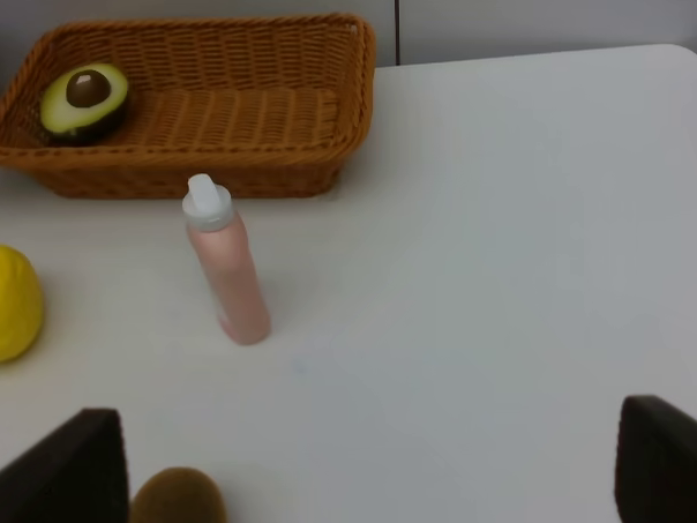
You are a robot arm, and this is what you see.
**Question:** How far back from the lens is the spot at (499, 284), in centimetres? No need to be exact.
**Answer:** 48

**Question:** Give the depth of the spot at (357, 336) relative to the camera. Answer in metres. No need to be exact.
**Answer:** 0.46

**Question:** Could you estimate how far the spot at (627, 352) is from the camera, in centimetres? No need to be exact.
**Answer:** 43

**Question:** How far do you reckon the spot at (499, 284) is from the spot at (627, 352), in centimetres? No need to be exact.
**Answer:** 9

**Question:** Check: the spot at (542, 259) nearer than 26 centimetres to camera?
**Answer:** no

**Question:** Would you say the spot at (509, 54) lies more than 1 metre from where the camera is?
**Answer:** no

